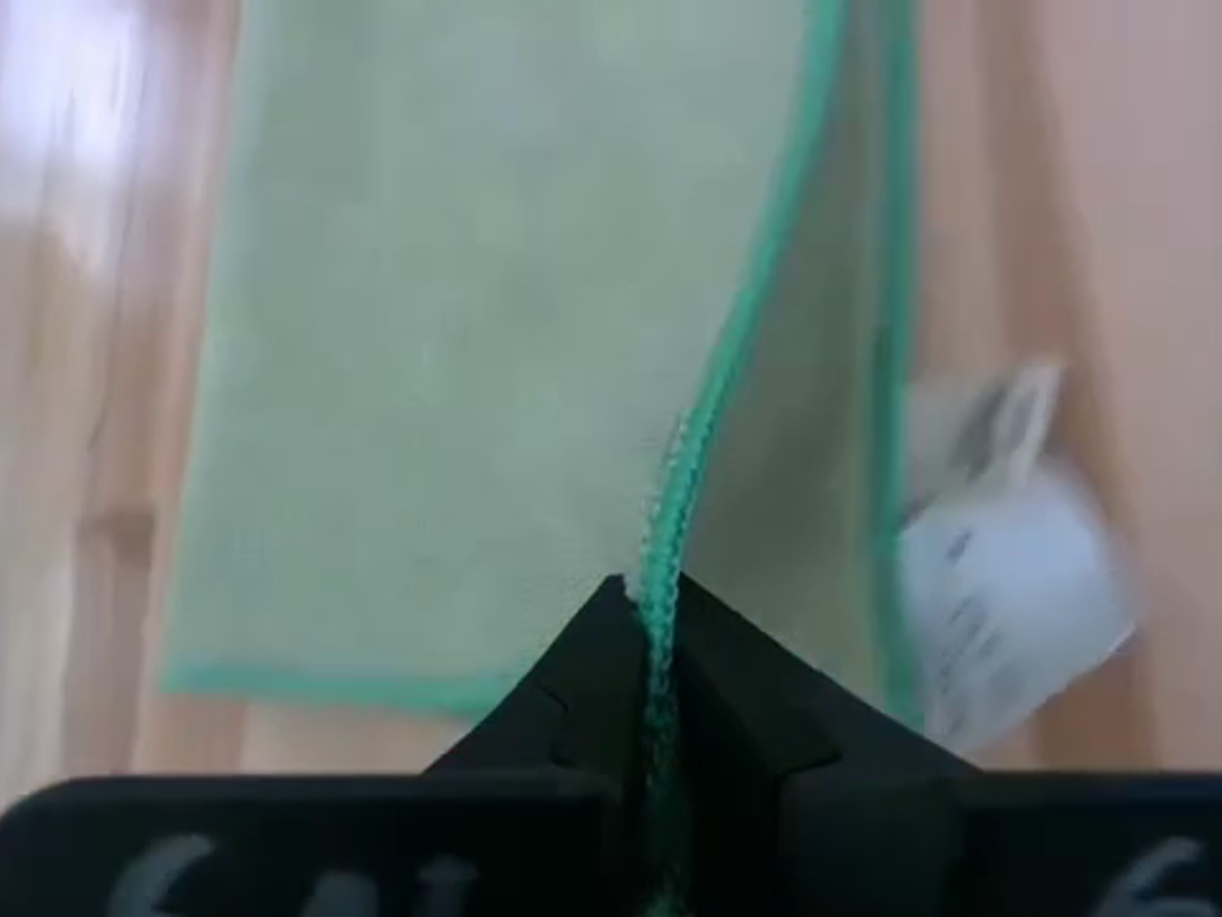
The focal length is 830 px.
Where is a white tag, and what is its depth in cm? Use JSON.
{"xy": [1011, 584], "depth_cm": 13.3}
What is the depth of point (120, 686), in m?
0.239
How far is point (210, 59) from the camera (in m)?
0.270
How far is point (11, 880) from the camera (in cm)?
3.6
